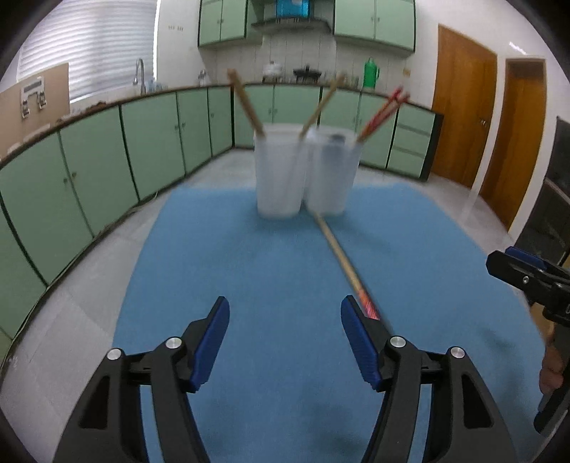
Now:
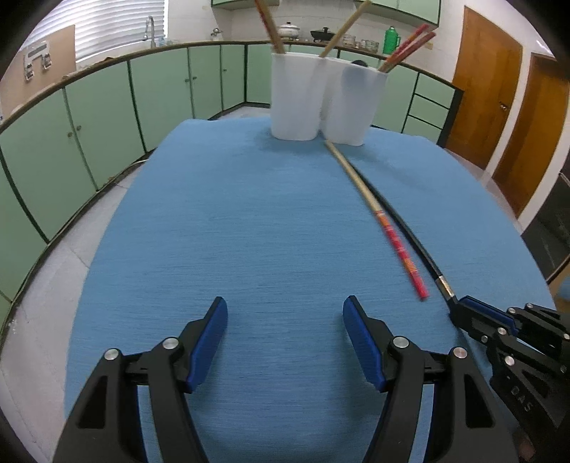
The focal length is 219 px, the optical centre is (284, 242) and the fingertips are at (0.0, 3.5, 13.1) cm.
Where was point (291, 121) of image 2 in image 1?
[275, 201]
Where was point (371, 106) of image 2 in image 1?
[349, 175]
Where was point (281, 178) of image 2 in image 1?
[268, 263]
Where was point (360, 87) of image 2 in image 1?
[338, 163]
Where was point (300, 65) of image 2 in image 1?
[281, 151]
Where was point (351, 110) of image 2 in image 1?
[331, 184]
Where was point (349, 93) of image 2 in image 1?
[328, 169]
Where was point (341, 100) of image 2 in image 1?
[321, 176]
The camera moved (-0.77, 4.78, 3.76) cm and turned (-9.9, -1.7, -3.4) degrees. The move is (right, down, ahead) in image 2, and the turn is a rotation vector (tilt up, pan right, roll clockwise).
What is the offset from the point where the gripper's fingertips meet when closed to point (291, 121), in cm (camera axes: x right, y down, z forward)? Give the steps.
In image 1: (275, 201)
Lens distortion: too large to triangulate
Depth: about 25.7 cm
Right of the camera: about 0.9 cm
Down from the camera: about -15.9 cm
Offset = (right, down, depth) - fingertips = (0.9, -15.9, 25.7) - (0.0, 3.5, 13.1) = (0.9, -19.4, 12.6) cm
Between the fingers? no
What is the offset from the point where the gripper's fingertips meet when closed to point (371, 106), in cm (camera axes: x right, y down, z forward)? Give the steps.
In image 1: (349, 175)
Lens distortion: too large to triangulate
Depth: about 23.7 cm
Right of the camera: about 11.7 cm
Down from the camera: about -18.4 cm
Offset = (right, down, depth) - fingertips = (11.7, -18.4, 23.7) - (0.0, 3.5, 13.1) = (11.7, -21.9, 10.6) cm
Between the fingers? no
